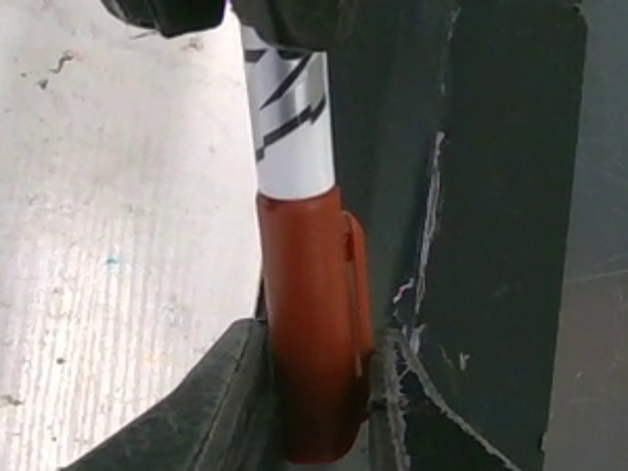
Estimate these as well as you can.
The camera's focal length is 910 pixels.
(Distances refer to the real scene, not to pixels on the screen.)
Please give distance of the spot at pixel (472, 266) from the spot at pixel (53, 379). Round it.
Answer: That's roughly 16cm.
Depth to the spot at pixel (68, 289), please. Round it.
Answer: 28cm from the camera.
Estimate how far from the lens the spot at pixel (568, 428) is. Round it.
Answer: 37cm.
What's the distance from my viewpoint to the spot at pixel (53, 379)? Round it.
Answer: It's about 28cm away.
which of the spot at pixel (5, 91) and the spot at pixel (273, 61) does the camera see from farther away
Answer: The spot at pixel (5, 91) is the farther one.
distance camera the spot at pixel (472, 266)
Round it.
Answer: Estimated at 35cm.
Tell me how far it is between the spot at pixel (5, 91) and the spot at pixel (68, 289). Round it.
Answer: My estimate is 6cm.
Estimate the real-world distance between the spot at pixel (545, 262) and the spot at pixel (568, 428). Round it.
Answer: That's roughly 7cm.
